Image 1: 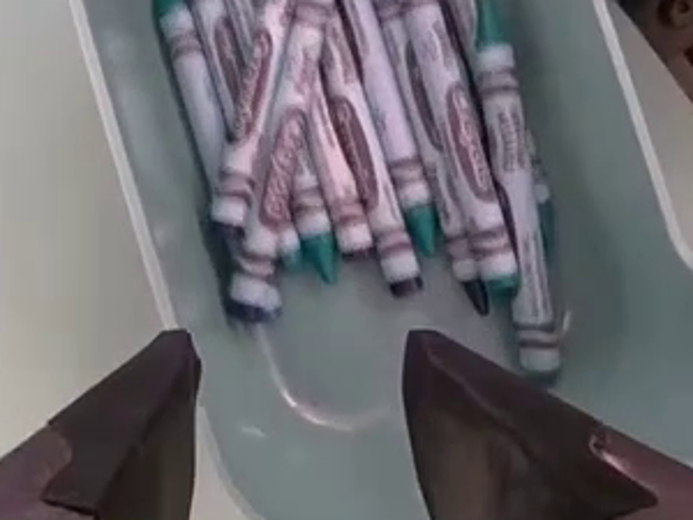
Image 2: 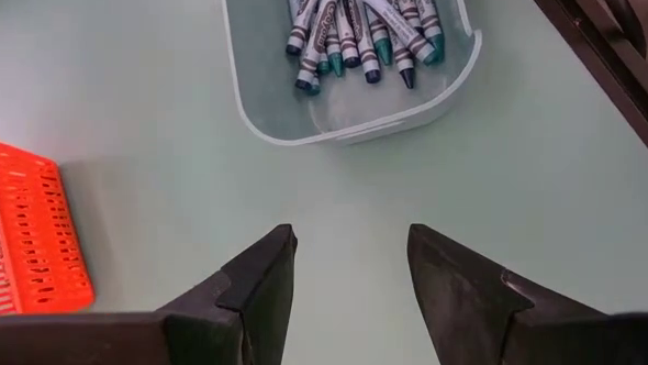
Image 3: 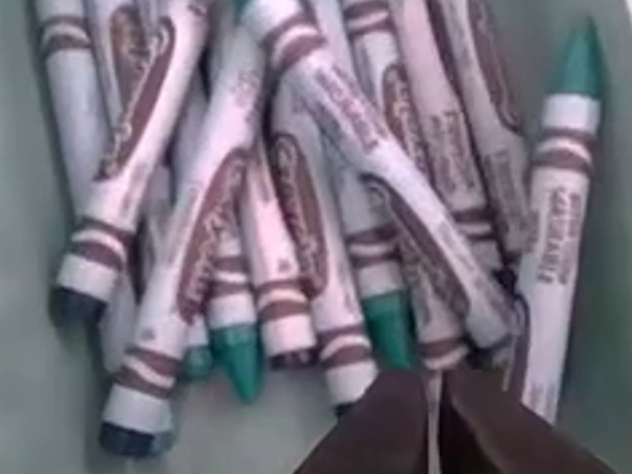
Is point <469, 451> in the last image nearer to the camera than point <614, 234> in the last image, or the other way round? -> point <469, 451> in the last image
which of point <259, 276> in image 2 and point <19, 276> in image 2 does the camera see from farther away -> point <19, 276> in image 2
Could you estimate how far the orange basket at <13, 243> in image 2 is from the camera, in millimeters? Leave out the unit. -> 227
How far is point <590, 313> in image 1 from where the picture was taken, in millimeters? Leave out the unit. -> 188
